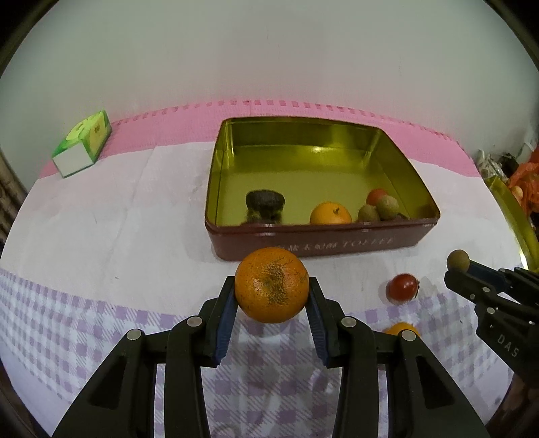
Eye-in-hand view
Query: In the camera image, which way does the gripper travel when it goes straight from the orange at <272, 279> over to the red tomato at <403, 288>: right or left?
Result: right
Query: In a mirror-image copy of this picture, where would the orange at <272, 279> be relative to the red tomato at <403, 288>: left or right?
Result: right
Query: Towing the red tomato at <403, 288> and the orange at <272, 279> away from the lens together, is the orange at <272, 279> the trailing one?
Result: yes
